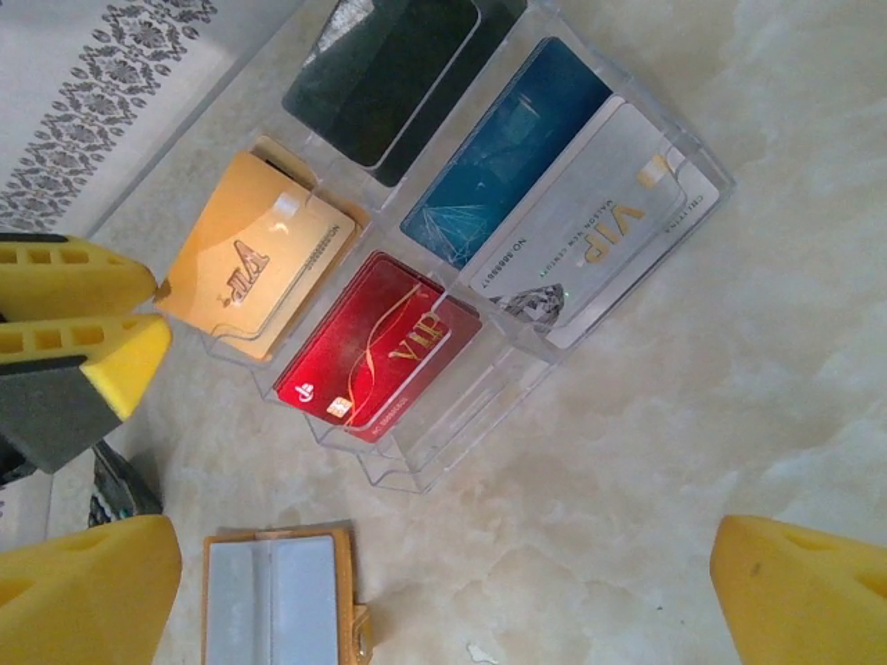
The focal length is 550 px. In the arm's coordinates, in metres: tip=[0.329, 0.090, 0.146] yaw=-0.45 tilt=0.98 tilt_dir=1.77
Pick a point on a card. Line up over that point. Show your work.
Card: pixel (549, 100)
Going straight down, the gripper lands at: (703, 515)
Gap right in the image ≈ -0.013 m
Gap up in the image ≈ 0.139 m
Image right, in the arm's axes = (cos(yaw), sin(yaw)) = (cos(-0.45), sin(-0.45)) = (0.900, -0.435)
Image up, in the arm's axes = (-sin(yaw), cos(yaw)) = (0.435, 0.900)
Move = gap right × image right + gap up × image up = -0.013 × (0.900, -0.435) + 0.139 × (0.435, 0.900) = (0.049, 0.131) m
Goal = tip + move = (0.329, 0.090) + (0.049, 0.131) = (0.378, 0.221) m
Distance to move = √(0.049² + 0.131²) = 0.140 m
Lined up before moving (within 0.02 m)? 0.140 ≥ 0.02, so no
